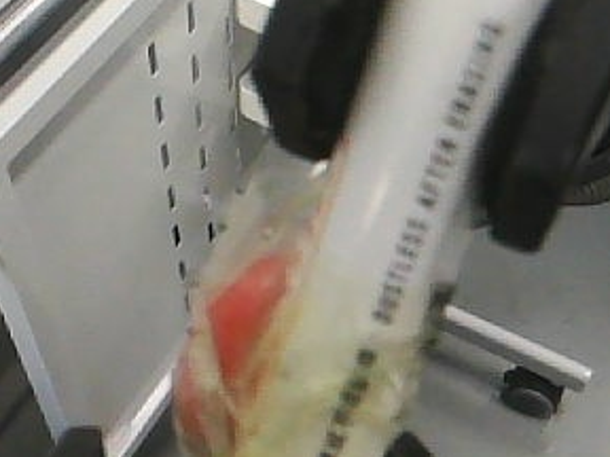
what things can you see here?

a white tube with printing on it, black gripper fingers, a clear wrapper with something red and yellowish inside, a slotted white metal panel, and a white leg with a black wheel.

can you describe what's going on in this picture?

a white tube-shaped object with dark printed lettering is right up close to the camera, between black gripper fingers. behind it there's a blurry clear wrapper with something red and pale yellow in it. the background has a white metal panel with rows of slots, a grey floor and a small black wheel on a white leg.

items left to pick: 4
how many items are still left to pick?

there are 4 items left to pick.

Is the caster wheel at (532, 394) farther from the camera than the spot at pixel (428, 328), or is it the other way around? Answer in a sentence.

Depth comparison of the caster wheel at (532, 394) and the spot at pixel (428, 328): the farther is the caster wheel at (532, 394).

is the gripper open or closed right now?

it looks partly open, with its black fingers on either side of the white tube.

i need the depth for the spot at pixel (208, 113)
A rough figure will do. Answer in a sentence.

The depth of the spot at pixel (208, 113) is 0.69 metres.

